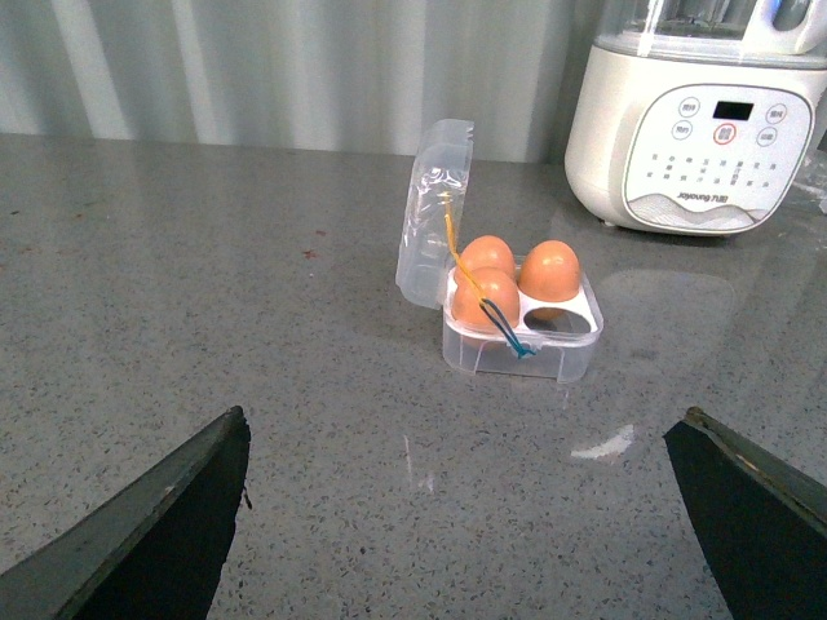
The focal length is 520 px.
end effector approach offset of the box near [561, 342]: 186 mm.
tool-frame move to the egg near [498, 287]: 43 mm to the right, 72 mm down, 204 mm forward.
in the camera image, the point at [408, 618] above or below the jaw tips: Below.
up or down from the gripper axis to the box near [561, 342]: Down.
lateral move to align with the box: 81 mm to the right.
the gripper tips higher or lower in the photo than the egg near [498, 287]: Lower.
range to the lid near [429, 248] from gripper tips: 229 mm.
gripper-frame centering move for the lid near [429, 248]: 2 mm to the right, 54 mm down.
